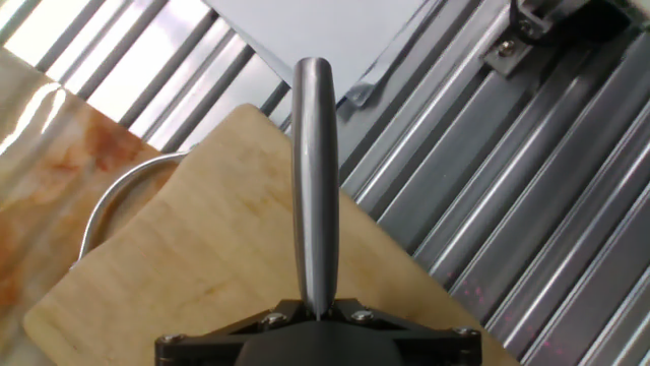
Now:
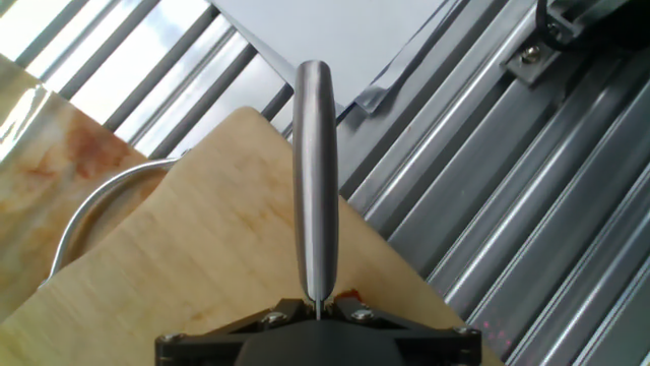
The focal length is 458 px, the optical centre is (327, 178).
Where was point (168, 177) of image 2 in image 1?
[179, 169]
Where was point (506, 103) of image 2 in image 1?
[484, 93]
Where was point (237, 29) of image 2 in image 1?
[235, 31]
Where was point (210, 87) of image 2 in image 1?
[214, 86]
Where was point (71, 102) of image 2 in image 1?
[88, 102]
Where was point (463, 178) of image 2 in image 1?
[445, 163]
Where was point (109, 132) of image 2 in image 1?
[124, 129]
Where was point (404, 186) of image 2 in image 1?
[392, 172]
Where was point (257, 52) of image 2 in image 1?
[255, 52]
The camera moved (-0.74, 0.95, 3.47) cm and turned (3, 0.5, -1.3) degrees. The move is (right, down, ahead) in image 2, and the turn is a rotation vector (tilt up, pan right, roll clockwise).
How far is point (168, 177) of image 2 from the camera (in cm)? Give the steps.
Match in image 1: (179, 169)
Lens distortion: small
With the camera's turn undone = (179, 169) rotated by (-3, -0.5, 1.3) degrees = (175, 190)
Parallax in y = 190 - 177 = 13 px
Pixels from centre = 190 - 178 = 12 px
Depth = (focal length * move down - pixels from centre * move ahead) / parallax = (458 * 0.95 - 12 * 3.47) / 13 = (435.1 - 41.64) / 13 = 393.46 / 13 = 30.3 cm
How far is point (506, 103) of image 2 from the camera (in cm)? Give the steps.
Match in image 1: (484, 93)
Lens distortion: small
With the camera's turn undone = (484, 93) rotated by (-3, -0.5, 1.3) degrees = (480, 121)
Parallax in x = 480 - 506 = -26 px
Pixels from centre = 480 - 327 = 153 px
Depth = (focal length * move right - pixels from centre * move ahead) / parallax = (458 * (-0.74) - 153 * 3.47) / (-26) = (-338.92 - 530.91) / (-26) = -869.83 / (-26) = 33.5 cm
